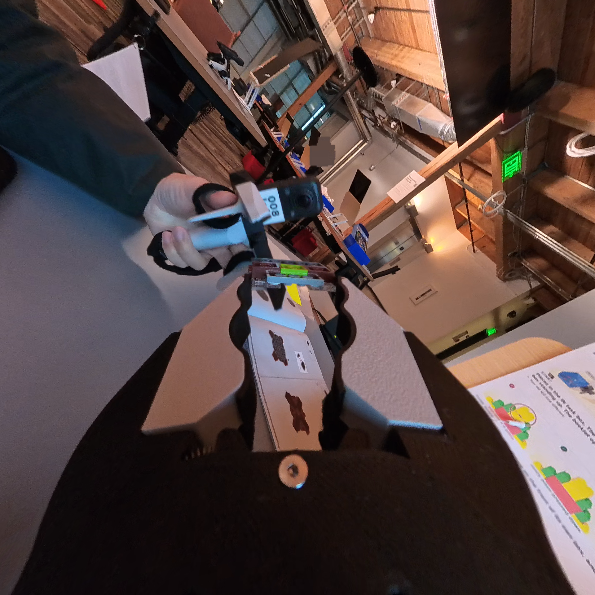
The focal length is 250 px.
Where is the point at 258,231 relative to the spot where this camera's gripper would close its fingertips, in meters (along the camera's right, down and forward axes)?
(-0.037, -0.053, 0.094)

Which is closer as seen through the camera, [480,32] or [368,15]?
[480,32]

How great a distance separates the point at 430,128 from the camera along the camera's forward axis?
394.1cm

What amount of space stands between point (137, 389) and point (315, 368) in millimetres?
395

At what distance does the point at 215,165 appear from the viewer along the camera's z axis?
10.361 ft

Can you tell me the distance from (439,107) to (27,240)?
622.4 centimetres

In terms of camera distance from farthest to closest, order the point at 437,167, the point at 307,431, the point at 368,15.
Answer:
the point at 368,15
the point at 437,167
the point at 307,431

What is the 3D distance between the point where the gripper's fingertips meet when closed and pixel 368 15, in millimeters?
7260

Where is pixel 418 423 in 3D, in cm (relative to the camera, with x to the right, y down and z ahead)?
(3.0, 3.1, 6.2)

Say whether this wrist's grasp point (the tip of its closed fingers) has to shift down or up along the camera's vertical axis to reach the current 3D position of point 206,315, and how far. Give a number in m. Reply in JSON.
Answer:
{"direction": "down", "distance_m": 0.020}

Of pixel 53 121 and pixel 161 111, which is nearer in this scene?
pixel 53 121

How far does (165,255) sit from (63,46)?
22.2 cm

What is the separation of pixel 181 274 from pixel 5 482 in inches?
7.46

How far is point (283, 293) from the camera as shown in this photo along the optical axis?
0.651 ft

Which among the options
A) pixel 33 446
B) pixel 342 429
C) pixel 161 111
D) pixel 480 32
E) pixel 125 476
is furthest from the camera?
pixel 480 32

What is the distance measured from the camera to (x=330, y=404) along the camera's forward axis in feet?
1.286

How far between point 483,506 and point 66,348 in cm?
23.3

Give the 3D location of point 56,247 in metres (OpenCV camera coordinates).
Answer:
(-0.202, -0.042, 0.208)

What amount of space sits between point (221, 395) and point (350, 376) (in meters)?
0.038

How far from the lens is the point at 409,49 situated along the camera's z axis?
175.74 inches

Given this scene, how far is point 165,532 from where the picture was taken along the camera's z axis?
4.3cm

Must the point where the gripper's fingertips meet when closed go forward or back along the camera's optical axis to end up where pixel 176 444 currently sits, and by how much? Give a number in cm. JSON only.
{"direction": "back", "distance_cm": 9.5}

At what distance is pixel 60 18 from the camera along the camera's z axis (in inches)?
82.91

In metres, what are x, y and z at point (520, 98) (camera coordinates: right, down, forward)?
(2.289, -2.043, 2.566)

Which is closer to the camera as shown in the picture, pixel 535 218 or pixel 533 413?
pixel 533 413

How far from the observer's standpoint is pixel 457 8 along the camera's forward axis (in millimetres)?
2058

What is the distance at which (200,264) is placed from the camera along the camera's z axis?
0.250 metres
